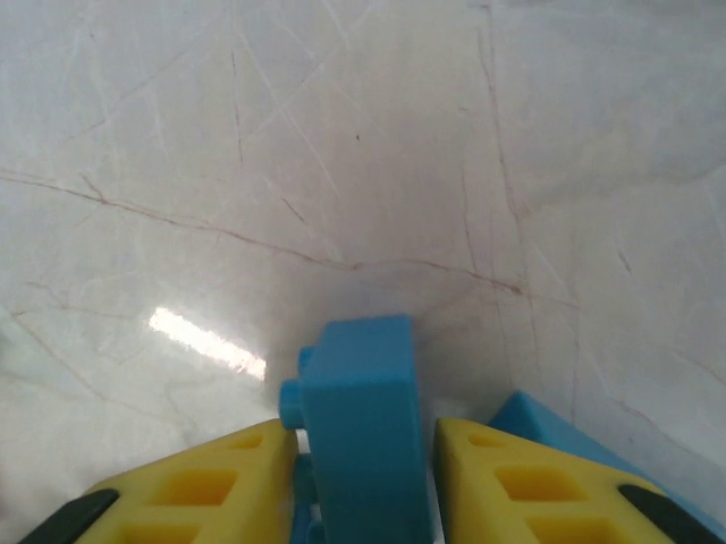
camera to point (644, 360) distance pls
Reply in plain English.
Close to 10.0 centimeters.
Checking: how far is point (288, 28) from my camera right now? Reply in plain English.
Estimated at 9.1 centimeters.
Tell me the distance from the viewpoint to the blue brick at pixel (357, 385). Reply in plain English.
Roughly 7.1 centimeters from the viewpoint.
